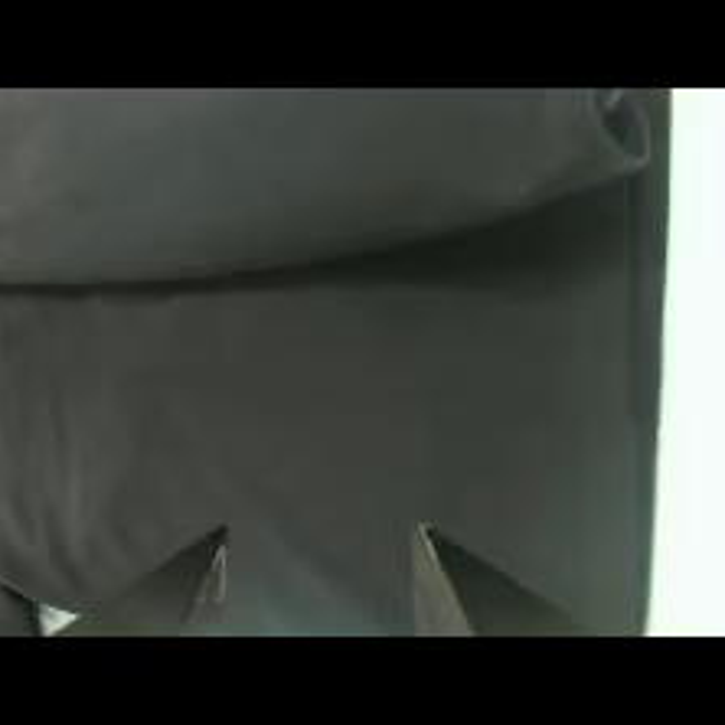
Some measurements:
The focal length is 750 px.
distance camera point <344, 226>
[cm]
Looks like 30.8 centimeters.
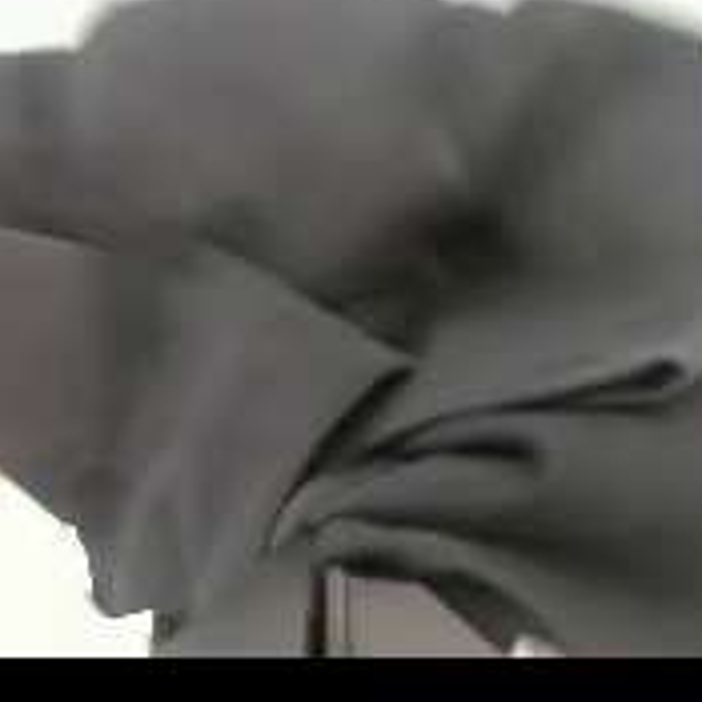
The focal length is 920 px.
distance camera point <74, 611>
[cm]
Looks like 40.6 centimeters.
